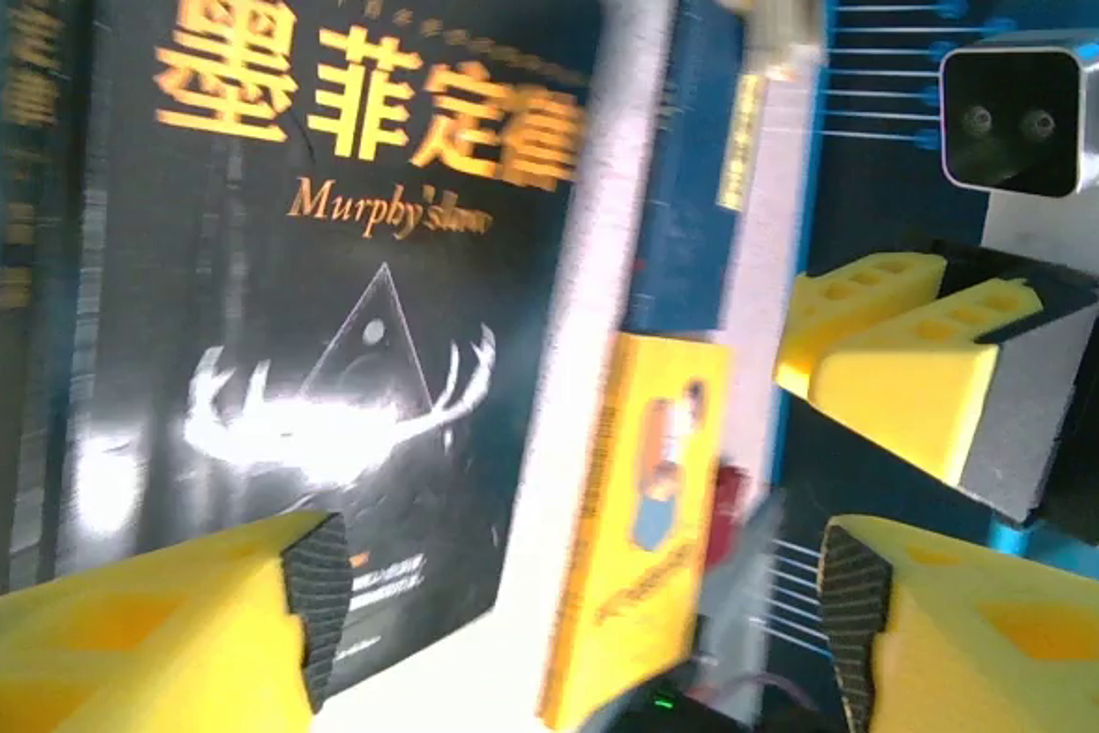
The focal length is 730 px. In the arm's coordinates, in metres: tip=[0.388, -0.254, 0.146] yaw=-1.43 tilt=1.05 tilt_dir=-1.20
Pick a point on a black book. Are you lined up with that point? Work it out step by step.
Black book: at (311, 266)
Where the gripper would land, going straight down: (164, 394)
Error right in the picture ≈ 0.034 m
Error up in the picture ≈ 0.019 m
Picture right, in the arm's axes = (cos(yaw), sin(yaw)) = (cos(-1.43), sin(-1.43)) = (0.140, -0.990)
Picture up, in the arm's axes = (-sin(yaw), cos(yaw)) = (0.990, 0.140)
Move = error right × picture right + error up × picture up = 0.034 × (0.140, -0.990) + 0.019 × (0.990, 0.140) = (0.024, -0.031) m
New position = tip + move = (0.388, -0.254) + (0.024, -0.031) = (0.412, -0.285) m
Length of the move = √(0.024² + (-0.031)²) = 0.039 m
Lined up (within 0.02 m)? 0.039 ≥ 0.02, so no
